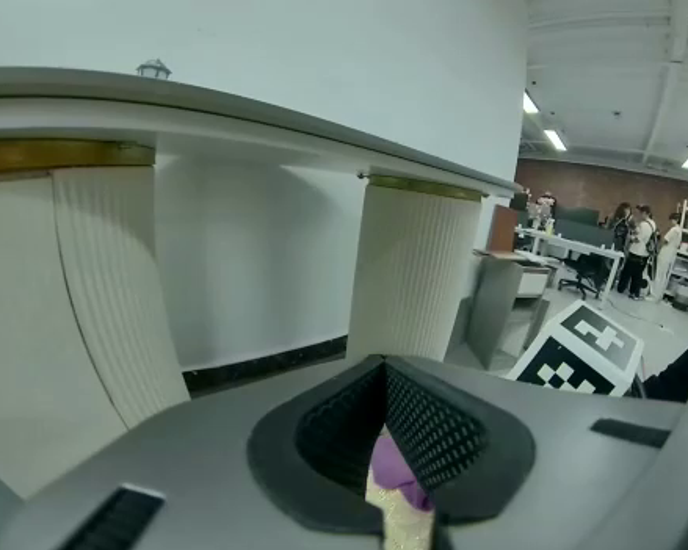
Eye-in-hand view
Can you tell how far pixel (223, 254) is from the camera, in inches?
26
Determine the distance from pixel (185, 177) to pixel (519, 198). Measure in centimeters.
389
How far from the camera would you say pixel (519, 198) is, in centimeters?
280
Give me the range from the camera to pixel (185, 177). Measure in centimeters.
53
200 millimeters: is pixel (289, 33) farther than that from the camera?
yes
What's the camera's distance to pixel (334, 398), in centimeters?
8
